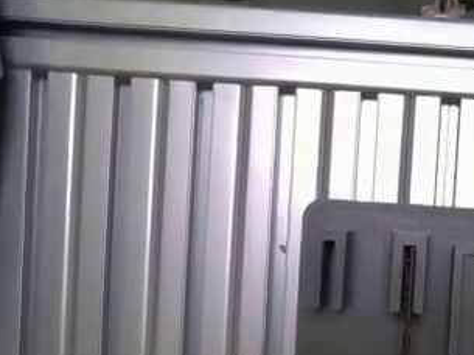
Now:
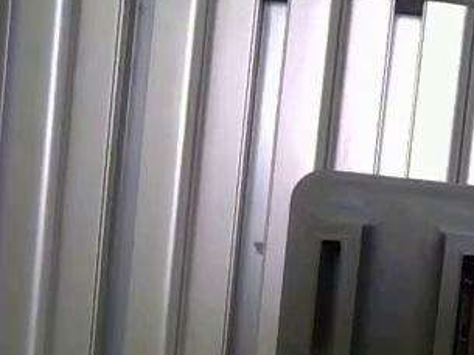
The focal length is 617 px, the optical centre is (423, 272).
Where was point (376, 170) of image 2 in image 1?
[354, 198]
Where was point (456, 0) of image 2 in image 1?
[398, 92]
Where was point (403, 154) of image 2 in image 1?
[369, 189]
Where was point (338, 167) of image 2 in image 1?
[330, 197]
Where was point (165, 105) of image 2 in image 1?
[222, 163]
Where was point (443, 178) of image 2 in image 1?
[395, 201]
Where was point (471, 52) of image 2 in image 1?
[408, 122]
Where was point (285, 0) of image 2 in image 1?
[293, 96]
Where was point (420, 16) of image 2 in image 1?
[376, 102]
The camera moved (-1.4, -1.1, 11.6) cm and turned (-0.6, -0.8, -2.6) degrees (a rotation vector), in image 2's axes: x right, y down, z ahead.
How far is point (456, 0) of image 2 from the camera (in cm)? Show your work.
In image 1: (398, 92)
Lens distortion: small
With the camera's turn undone = (398, 92) rotated by (0.6, 0.8, 2.6) degrees = (415, 84)
Parallax in y = 84 - 0 = 84 px
Pixels from centre = 84 - 272 = -188 px
Depth = (focal length * move down - pixels from centre * move ahead) / parallax = (617 * (-1.1) - (-188) * 11.6) / 84 = (-678.7 - (-2180.8)) / 84 = 1502.1 / 84 = 17.9 cm
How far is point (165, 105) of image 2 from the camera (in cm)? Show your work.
In image 1: (222, 163)
Lens distortion: small
With the camera's turn undone = (222, 163) rotated by (0.6, 0.8, 2.6) degrees = (236, 148)
Parallax in x = 236 - 165 = 71 px
Pixels from centre = 236 - 423 = -187 px
Depth = (focal length * move right - pixels from centre * move ahead) / parallax = (617 * (-1.4) - (-187) * 11.6) / 71 = (-863.8 - (-2169.2)) / 71 = 1305.4 / 71 = 18.4 cm
